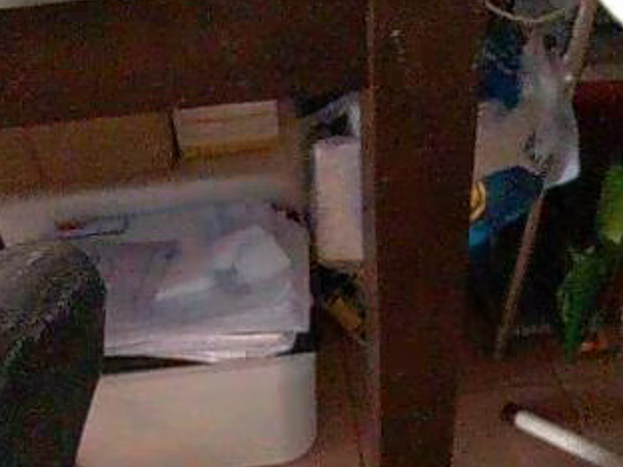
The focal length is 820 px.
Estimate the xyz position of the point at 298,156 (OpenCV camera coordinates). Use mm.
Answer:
(-16, -94, 1000)

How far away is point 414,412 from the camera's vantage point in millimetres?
623

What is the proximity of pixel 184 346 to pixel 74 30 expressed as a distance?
19.45 inches

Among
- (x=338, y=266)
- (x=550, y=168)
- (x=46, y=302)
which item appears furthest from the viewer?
(x=338, y=266)

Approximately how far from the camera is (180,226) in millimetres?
957

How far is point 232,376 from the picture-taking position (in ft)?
2.914

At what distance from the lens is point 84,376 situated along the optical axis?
9.5 cm

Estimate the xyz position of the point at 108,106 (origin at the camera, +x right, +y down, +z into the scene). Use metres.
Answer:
(-0.111, -0.069, 0.444)

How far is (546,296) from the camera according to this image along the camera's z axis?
1062 mm

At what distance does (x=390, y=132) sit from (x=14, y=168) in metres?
0.657

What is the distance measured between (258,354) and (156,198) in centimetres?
24.5

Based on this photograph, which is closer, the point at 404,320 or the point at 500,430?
the point at 404,320

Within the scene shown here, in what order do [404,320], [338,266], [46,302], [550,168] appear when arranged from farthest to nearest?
[338,266], [550,168], [404,320], [46,302]

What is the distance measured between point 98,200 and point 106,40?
58.6 cm

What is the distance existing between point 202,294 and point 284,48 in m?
0.485

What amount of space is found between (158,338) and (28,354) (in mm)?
788

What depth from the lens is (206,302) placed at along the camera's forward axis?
86.7cm

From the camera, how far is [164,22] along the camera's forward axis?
1.364 ft

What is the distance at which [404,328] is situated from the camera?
56.4 centimetres

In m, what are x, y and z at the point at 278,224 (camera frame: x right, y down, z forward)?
(-0.039, -0.010, 0.941)

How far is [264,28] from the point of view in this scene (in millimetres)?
423

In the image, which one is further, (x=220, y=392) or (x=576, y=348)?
(x=576, y=348)

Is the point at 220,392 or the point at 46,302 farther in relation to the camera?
the point at 220,392
